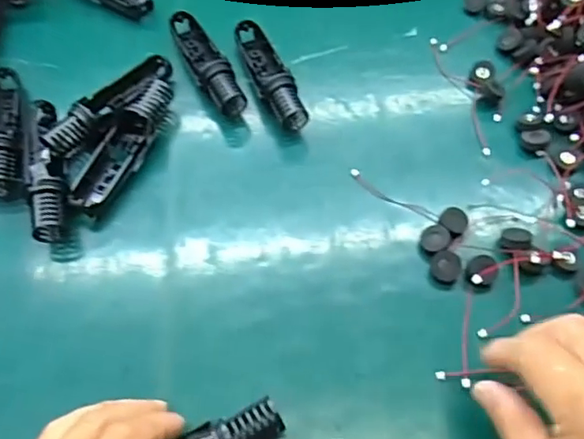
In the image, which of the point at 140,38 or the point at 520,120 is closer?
the point at 520,120

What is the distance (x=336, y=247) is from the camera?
397mm

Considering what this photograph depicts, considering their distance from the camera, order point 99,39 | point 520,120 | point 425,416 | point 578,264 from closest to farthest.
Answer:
point 425,416
point 578,264
point 520,120
point 99,39

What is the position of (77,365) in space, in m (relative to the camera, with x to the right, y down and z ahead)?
(-0.139, 0.095, 0.355)

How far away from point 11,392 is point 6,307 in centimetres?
5.7

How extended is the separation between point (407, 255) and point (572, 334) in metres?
0.13

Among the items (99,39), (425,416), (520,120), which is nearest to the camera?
(425,416)

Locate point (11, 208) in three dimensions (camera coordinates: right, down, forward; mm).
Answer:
(-210, -8, 411)

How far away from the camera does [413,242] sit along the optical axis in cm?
40.0

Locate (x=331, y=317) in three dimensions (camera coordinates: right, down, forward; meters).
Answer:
(0.026, 0.066, 0.372)

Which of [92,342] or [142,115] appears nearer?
[92,342]

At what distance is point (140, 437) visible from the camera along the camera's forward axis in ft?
0.92

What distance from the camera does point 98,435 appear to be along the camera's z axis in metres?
0.28

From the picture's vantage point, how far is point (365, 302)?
14.78 inches

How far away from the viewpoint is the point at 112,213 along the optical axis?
0.42 meters

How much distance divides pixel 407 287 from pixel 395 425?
0.09 metres

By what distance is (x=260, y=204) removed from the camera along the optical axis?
1.360ft

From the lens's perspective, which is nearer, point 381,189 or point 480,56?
point 381,189

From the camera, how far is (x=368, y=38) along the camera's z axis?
0.50 metres

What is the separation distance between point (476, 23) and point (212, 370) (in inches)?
15.23

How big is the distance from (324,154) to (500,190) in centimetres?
13.9

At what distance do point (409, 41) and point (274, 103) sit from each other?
15.6cm

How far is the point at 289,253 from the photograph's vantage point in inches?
15.46
